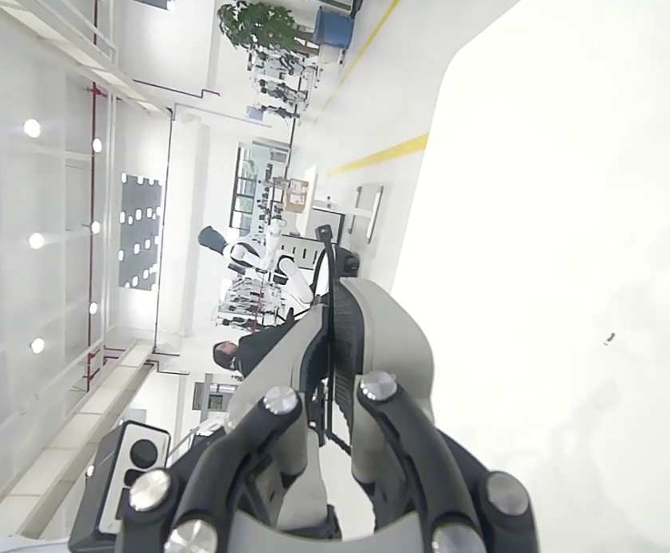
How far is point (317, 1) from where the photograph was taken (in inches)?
196.99

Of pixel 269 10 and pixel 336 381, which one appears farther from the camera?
pixel 269 10

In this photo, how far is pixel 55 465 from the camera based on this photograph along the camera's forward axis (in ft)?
16.84

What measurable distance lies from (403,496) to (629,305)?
12.02 inches

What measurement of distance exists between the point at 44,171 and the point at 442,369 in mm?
7105

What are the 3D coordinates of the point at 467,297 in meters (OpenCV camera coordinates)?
(0.183, 0.031, 0.491)

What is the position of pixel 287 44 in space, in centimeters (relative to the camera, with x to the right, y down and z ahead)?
(-71.7, -345.7, 557.7)

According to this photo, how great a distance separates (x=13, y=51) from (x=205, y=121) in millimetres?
2977

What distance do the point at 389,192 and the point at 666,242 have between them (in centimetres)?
274.5

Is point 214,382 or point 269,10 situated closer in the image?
point 269,10

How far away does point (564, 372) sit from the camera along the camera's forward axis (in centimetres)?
32.5

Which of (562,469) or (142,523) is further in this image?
(562,469)

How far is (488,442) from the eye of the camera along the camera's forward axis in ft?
1.31

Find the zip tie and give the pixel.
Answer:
[331, 265]

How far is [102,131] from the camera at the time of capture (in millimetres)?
6974

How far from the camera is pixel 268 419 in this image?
7.9 cm

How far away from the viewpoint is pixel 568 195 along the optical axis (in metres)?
0.36

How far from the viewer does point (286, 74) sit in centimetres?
659.1
